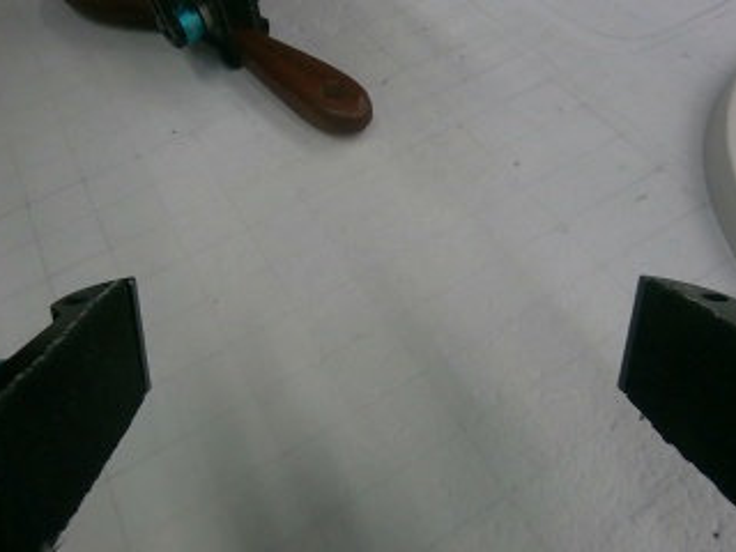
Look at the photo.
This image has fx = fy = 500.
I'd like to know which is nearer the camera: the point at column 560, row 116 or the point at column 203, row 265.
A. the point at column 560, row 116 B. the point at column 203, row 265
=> B. the point at column 203, row 265
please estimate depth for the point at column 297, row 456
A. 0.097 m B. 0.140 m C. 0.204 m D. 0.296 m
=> B. 0.140 m
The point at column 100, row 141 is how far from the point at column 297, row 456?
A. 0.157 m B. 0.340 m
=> A. 0.157 m
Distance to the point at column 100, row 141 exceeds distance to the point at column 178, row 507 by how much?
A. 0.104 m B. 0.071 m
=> B. 0.071 m
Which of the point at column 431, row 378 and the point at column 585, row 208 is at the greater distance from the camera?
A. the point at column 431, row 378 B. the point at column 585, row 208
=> B. the point at column 585, row 208
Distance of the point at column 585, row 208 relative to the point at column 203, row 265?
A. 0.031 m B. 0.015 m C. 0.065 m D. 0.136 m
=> D. 0.136 m
